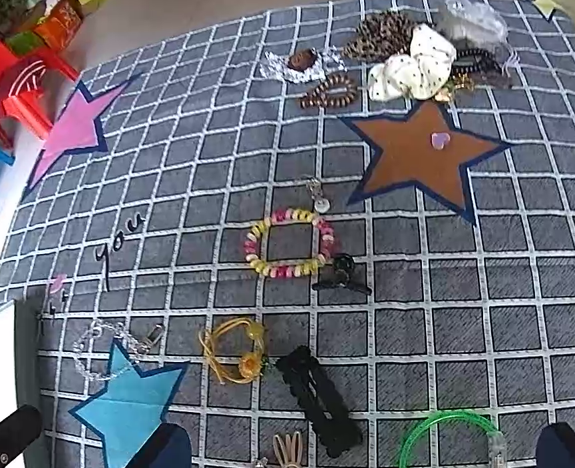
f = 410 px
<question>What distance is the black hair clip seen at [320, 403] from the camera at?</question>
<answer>About 10.3 in</answer>
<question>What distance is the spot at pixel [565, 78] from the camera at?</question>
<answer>About 14.0 in</answer>
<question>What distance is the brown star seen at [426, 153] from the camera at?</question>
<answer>About 13.5 in</answer>
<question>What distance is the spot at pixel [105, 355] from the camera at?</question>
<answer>About 13.1 in</answer>
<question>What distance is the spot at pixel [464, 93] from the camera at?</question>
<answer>About 14.5 in</answer>
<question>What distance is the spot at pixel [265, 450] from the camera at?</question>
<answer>About 10.2 in</answer>
